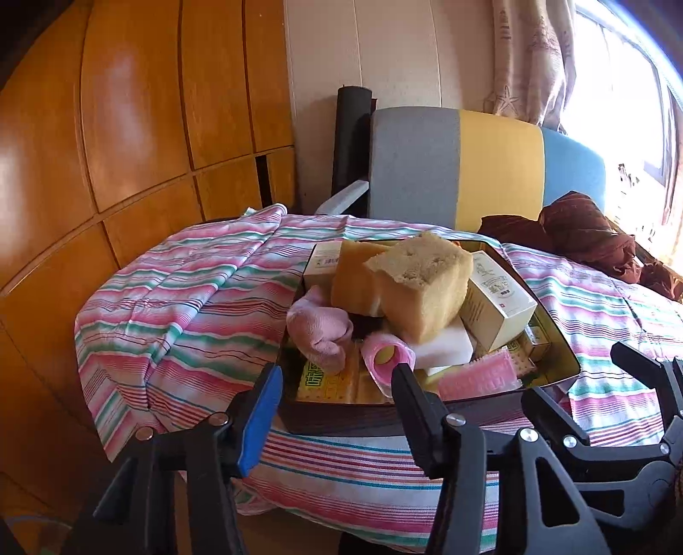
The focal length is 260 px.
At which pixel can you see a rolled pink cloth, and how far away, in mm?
(320, 331), 208 mm

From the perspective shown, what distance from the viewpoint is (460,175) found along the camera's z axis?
873mm

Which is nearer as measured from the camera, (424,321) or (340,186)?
(424,321)

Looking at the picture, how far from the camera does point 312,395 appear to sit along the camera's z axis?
0.699 ft

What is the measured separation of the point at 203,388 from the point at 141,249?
632 mm

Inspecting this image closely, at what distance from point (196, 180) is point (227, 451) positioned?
0.96 metres

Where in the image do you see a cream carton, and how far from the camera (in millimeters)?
(497, 305), 203 millimeters

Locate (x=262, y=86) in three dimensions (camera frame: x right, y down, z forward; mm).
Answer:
(-349, -1005, 908)

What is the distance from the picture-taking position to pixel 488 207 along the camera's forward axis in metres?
0.88

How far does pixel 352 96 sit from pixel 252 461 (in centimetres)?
133.3

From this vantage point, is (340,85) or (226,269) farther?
(340,85)

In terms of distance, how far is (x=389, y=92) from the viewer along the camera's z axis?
986 mm

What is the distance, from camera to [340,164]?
1.10m

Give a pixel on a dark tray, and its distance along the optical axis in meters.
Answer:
(555,350), 0.194 meters

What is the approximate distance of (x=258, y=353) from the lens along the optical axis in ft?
0.92

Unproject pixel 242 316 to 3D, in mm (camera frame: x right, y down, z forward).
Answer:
(-124, 23, 335)

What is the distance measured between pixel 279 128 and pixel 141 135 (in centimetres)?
80.8

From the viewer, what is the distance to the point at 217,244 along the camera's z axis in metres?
0.55

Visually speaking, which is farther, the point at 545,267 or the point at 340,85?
the point at 340,85

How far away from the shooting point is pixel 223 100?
0.74 m
